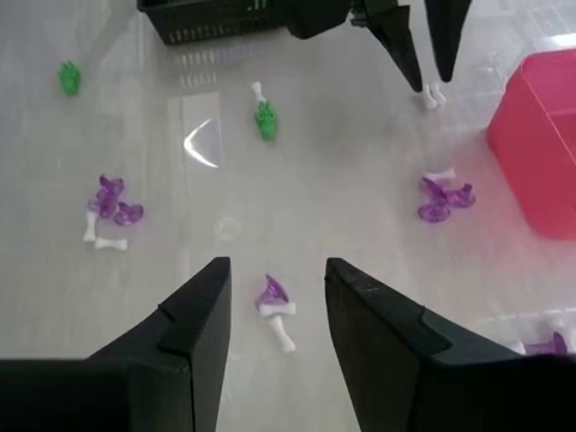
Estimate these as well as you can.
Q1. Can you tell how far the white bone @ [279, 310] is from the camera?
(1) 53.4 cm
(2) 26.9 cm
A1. 2

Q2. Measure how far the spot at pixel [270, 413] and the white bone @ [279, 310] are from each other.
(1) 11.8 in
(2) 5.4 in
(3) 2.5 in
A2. 3

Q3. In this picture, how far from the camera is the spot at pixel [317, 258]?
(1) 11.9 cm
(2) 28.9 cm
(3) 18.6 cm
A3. 2

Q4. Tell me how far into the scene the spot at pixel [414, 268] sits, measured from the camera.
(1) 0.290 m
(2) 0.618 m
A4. 1

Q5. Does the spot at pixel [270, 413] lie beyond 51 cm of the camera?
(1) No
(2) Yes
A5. 1

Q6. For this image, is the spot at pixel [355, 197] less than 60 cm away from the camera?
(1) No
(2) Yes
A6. 2

